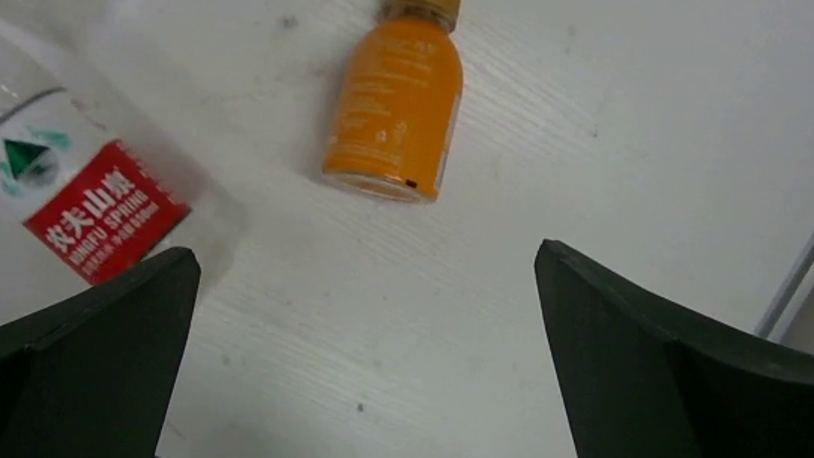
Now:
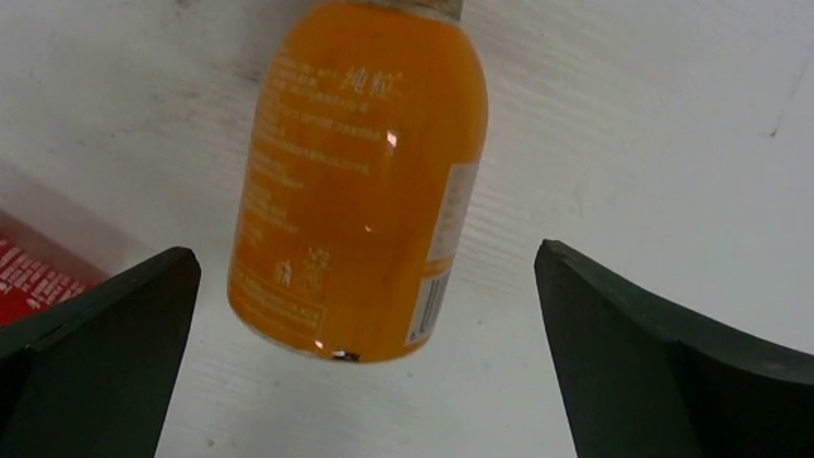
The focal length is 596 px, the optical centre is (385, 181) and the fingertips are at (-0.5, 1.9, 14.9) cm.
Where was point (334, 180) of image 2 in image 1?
[411, 88]
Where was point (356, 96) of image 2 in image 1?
[421, 51]
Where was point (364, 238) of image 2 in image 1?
[422, 118]
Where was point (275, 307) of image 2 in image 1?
[373, 154]
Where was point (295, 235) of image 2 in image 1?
[389, 116]
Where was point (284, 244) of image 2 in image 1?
[382, 121]
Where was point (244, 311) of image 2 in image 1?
[346, 163]
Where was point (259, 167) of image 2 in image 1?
[363, 89]
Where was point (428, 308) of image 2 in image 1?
[442, 170]
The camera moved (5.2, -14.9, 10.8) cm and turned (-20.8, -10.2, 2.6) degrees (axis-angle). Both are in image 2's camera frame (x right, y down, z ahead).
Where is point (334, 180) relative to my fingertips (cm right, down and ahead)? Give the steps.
Match in image 1: (411, 88)
Lens distortion: small
With the camera's turn undone = (411, 88) rotated by (20.8, 10.2, -2.6) degrees = (521, -169)
Disparity in y = -169 - 180 = -349 px
Pixels from centre = -169 - 181 = -350 px
Depth = (focal length * move down - pixels from centre * move ahead) / disparity = (596 * (-14.9) - (-350) * 10.8) / (-349) = (-8880.4 - (-3780)) / (-349) = -5100.4 / (-349) = 14.6 cm
Right of the camera = (x - centre x) * depth / focal length = (334 - 385) * 14.6 / 596 = -1.2 cm
Down from the camera = (y - centre y) * depth / focal length = (180 - 181) * 14.6 / 596 = 0.0 cm
Offset = (right, down, depth) - fingertips = (-1.2, 0.0, 14.6) - (-0.5, 1.9, 14.9) = (-0.7, -1.9, -0.3) cm
Between the fingers? maybe
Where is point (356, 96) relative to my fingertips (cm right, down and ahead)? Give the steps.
Match in image 1: (421, 51)
Lens distortion: small
With the camera's turn undone = (421, 51) rotated by (20.8, 10.2, -2.6) degrees = (534, -221)
Disparity in y = -221 - 96 = -317 px
Pixels from centre = -221 - 181 = -402 px
Depth = (focal length * move down - pixels from centre * move ahead) / disparity = (596 * (-14.9) - (-402) * 10.8) / (-317) = (-8880.4 - (-4341.6)) / (-317) = -4538.8 / (-317) = 14.3 cm
Right of the camera = (x - centre x) * depth / focal length = (356 - 385) * 14.3 / 596 = -0.7 cm
Down from the camera = (y - centre y) * depth / focal length = (96 - 181) * 14.3 / 596 = -2.0 cm
Offset = (right, down, depth) - fingertips = (-0.7, -2.0, 14.3) - (-0.5, 1.9, 14.9) = (-0.2, -3.9, -0.6) cm
Between the fingers? no
